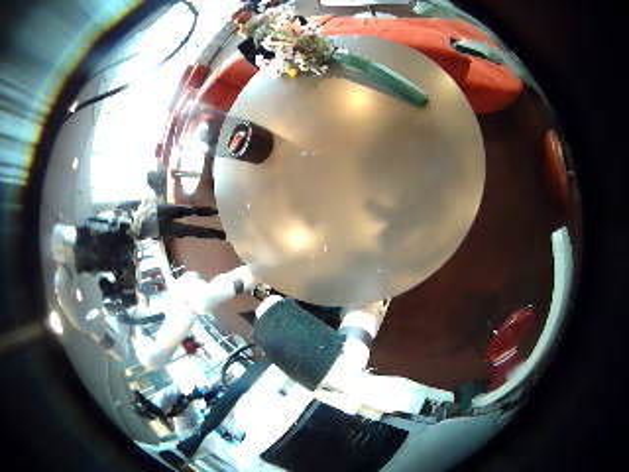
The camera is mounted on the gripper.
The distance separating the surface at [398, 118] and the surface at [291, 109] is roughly 28.7 cm.
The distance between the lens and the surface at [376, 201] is 29.2 cm.
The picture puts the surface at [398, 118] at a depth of 23.3 cm.
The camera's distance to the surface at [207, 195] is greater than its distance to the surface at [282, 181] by 159.7 cm.
